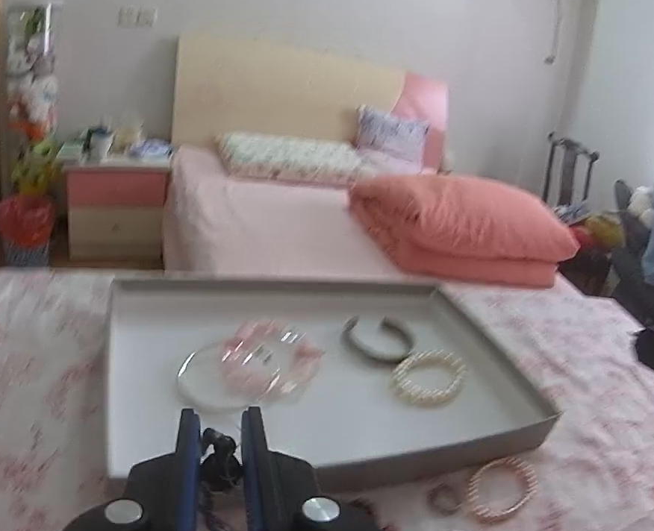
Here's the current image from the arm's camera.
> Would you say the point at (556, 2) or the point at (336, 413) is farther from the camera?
point at (556, 2)
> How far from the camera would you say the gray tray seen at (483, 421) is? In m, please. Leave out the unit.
0.34
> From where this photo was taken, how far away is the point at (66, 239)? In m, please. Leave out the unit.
1.86
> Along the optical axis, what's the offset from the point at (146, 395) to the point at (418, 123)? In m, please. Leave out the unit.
2.11
